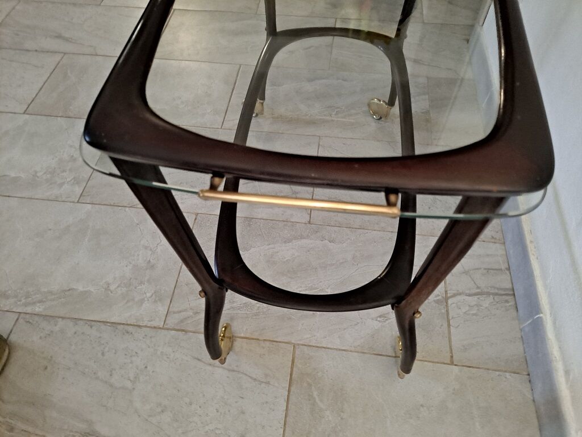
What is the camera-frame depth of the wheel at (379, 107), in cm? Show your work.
Opposite edges: (368, 108), (391, 108)
Physical span parallel to the image plane ≈ 7.2 cm
Span in pixels = 391 - 368 = 23 px
Focal length ≈ 420 px
Distance from the camera = focal length × physical span / span in pixels = 420 × 7.2 / 23 = 131.5 cm
